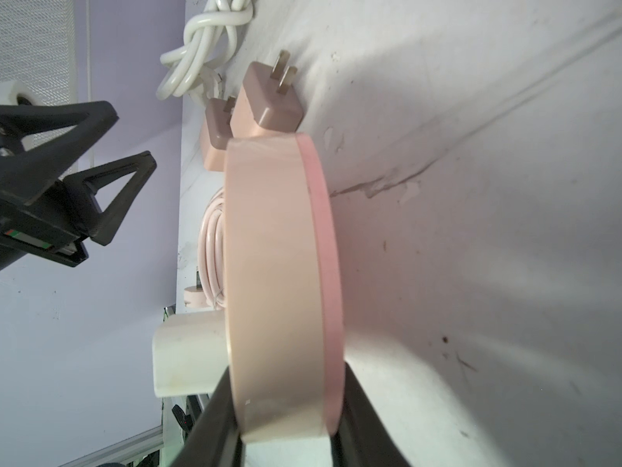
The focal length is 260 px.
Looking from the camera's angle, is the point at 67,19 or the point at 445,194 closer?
the point at 445,194

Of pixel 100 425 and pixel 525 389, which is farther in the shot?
pixel 100 425

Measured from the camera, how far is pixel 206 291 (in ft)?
0.788

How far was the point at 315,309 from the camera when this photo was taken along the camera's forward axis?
0.068 metres

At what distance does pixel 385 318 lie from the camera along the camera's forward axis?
0.382 ft

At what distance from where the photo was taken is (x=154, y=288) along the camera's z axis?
19.82 inches

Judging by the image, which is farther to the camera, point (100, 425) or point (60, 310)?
point (100, 425)

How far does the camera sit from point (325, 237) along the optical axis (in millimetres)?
72

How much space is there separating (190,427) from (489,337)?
411 mm

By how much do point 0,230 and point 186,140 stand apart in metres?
0.256

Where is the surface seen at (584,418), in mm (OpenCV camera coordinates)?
(68, 44, 74)

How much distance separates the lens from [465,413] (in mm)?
94

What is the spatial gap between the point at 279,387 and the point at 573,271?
0.081 meters

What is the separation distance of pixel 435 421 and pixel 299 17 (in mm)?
199

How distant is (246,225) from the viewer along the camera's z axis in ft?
0.231

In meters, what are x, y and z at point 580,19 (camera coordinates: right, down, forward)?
(0.067, -0.050, 0.071)

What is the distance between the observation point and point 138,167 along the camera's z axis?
0.220 m

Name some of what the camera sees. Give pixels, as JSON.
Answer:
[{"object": "white plug", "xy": [187, 355]}]
